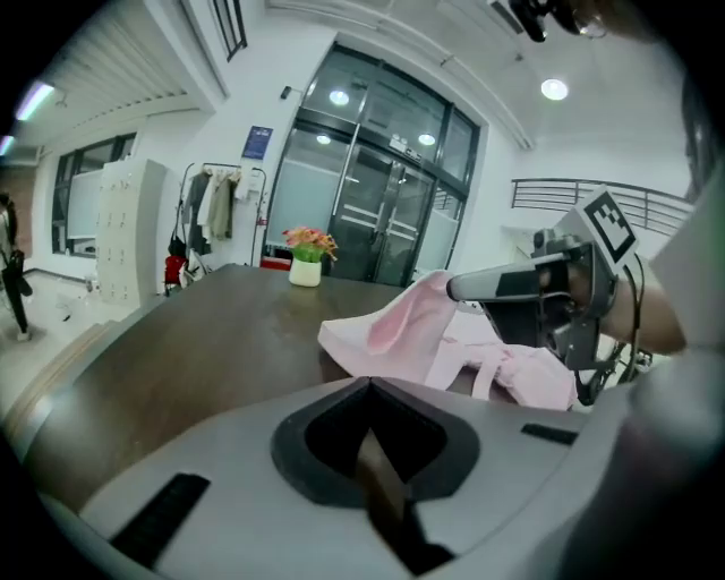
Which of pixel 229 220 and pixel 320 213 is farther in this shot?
pixel 320 213

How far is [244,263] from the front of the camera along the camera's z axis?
1.944 meters

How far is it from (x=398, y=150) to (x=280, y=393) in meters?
3.279

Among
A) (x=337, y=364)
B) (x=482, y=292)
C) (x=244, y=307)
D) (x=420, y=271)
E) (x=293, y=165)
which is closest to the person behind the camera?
(x=482, y=292)

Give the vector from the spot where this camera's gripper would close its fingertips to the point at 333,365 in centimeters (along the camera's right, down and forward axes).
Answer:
(-5.4, 5.2, 12.4)

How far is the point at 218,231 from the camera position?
53.79 inches

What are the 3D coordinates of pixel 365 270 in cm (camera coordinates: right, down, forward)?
(-0.3, -37.7, 292.6)

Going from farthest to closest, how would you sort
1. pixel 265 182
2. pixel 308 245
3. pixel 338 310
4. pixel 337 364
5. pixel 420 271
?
1. pixel 420 271
2. pixel 265 182
3. pixel 308 245
4. pixel 338 310
5. pixel 337 364

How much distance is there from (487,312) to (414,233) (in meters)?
3.152

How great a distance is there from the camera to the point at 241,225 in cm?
179.7

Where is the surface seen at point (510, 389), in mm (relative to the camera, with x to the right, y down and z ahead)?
(241, 162, 212)

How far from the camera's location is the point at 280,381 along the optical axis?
18.1 centimetres

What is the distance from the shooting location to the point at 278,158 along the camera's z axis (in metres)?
1.766

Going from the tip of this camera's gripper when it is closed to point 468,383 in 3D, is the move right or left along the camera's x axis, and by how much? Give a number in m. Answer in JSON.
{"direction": "right", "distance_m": 0.164}

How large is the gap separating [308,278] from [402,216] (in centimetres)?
275.0

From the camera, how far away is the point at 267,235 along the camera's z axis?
2266 millimetres

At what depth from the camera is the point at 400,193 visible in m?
2.653

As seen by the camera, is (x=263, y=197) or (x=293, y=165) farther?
(x=293, y=165)

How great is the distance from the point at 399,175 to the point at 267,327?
3119 millimetres

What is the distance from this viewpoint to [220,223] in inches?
53.98

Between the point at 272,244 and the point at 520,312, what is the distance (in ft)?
9.137

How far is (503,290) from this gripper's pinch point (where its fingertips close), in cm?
11.7

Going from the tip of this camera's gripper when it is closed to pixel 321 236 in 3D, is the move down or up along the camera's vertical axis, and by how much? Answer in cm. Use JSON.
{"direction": "up", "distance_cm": 24.2}

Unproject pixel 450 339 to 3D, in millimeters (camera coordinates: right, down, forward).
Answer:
(191, 107, 357)

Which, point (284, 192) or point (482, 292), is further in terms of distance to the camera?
point (284, 192)

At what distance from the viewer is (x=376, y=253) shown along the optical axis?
2.888m

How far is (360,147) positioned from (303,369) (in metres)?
3.068
